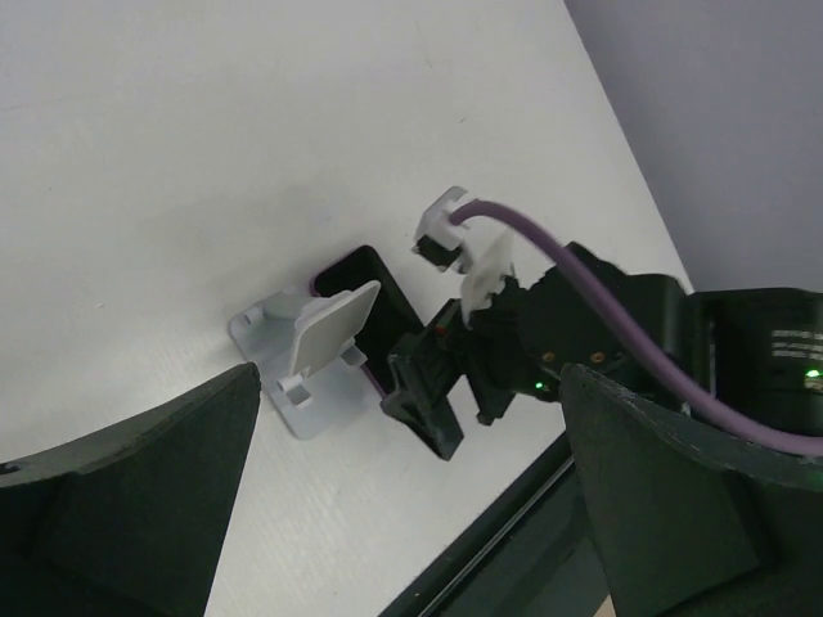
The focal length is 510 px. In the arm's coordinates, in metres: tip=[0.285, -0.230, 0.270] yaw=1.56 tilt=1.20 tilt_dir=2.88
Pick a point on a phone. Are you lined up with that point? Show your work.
Phone: pixel (392, 318)
Going straight down, the gripper lands at: (219, 411)
Gap right in the picture: about 0.136 m
Gap up in the picture: about 0.083 m
Picture right, in the arm's axes = (cos(yaw), sin(yaw)) = (cos(1.56), sin(1.56)) = (0.011, 1.000)
Picture up, in the arm's axes = (-sin(yaw), cos(yaw)) = (-1.000, 0.011)
Move = gap right * picture right + gap up * picture up = 0.136 * (0.011, 1.000) + 0.083 * (-1.000, 0.011) = (-0.082, 0.137) m
Goal = tip + move = (0.285, -0.230) + (-0.082, 0.137) = (0.203, -0.093) m
Length of the move = sqrt((-0.082)^2 + 0.137^2) = 0.160 m
Lined up (within 0.02 m)? 0.160 >= 0.02, so no
